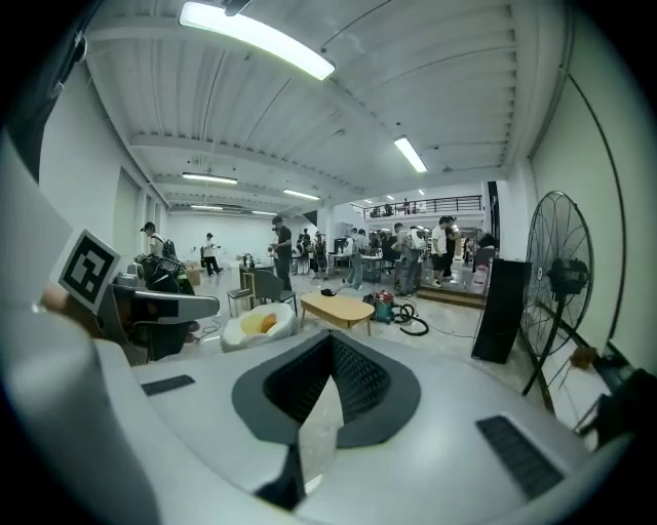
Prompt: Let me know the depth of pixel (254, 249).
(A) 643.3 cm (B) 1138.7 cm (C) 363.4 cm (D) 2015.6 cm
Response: A

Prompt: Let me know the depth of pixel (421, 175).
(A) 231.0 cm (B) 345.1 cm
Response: B

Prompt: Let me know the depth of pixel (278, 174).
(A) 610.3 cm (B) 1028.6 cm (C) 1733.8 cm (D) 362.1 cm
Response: D

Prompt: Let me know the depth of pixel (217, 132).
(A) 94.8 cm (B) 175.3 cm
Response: B

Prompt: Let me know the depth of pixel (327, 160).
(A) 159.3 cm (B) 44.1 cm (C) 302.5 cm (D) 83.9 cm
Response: C

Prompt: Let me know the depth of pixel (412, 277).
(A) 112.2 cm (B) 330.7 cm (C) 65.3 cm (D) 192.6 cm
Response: B

